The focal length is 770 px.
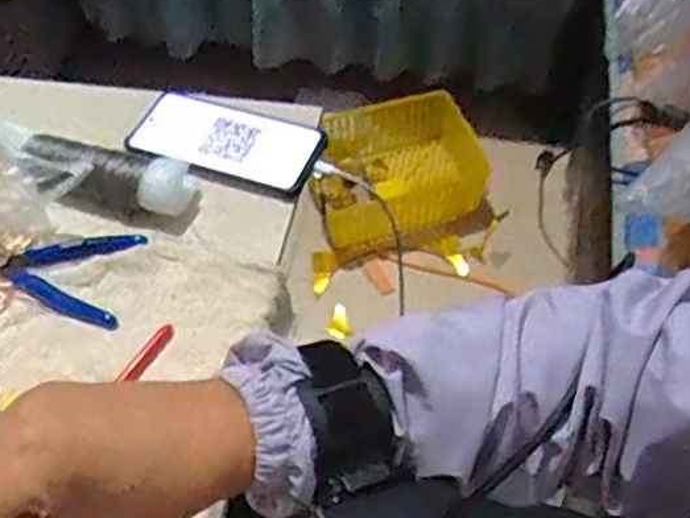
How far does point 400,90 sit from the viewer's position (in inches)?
51.37

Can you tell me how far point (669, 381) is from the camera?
32.2 centimetres

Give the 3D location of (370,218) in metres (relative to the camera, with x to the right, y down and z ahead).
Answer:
(0.038, -0.062, 1.167)

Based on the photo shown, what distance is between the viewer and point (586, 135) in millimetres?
1018

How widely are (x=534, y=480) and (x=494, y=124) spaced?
1.145 m

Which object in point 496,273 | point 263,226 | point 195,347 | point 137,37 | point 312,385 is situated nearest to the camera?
point 312,385

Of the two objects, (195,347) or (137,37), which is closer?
(195,347)

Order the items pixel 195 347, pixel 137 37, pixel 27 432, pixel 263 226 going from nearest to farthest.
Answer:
pixel 27 432
pixel 195 347
pixel 263 226
pixel 137 37

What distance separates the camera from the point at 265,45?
1265mm

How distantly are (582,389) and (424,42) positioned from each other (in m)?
0.972

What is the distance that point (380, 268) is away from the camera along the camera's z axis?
3.838ft

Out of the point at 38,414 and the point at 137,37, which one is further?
the point at 137,37

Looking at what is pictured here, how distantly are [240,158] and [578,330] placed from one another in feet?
1.153

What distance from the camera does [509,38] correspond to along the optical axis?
126.5cm

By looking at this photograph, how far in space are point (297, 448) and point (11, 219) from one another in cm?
38.1

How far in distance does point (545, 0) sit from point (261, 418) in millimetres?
1045

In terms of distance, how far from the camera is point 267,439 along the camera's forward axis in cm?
31.2

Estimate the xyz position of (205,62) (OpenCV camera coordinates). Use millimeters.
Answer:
(-237, -333, 1314)

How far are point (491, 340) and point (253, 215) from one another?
30.3 centimetres

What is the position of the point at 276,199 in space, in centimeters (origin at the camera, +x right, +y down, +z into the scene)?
(-5.4, -4.7, 61.1)

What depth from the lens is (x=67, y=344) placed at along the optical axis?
21.48 inches

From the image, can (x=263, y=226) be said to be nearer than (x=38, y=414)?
No

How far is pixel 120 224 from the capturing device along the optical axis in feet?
2.011
